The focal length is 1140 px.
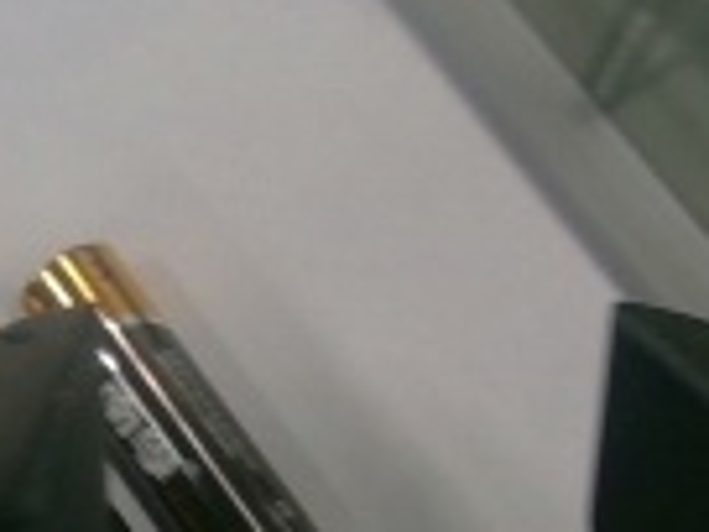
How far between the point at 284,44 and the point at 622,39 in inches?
1.91

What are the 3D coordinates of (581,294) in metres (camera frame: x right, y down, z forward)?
(0.030, 0.004, 0.157)

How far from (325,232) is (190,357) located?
26mm

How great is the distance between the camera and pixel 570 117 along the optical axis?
6.46 inches

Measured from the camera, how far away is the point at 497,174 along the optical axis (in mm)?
162

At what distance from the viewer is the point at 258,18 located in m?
0.17

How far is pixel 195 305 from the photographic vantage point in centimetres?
15.3

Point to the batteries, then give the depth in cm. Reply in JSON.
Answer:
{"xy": [195, 461], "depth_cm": 13.5}

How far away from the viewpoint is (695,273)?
0.518ft

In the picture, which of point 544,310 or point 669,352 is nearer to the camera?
point 669,352

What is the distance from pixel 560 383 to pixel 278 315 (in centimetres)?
3.8

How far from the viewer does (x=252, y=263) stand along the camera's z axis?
15.5cm

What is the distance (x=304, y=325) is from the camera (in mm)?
153

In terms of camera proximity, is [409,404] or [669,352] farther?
[409,404]

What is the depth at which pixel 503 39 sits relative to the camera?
0.17 meters

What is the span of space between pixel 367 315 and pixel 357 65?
3.7 centimetres

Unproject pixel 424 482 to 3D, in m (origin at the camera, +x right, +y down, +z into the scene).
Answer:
(0.009, 0.028, 0.148)
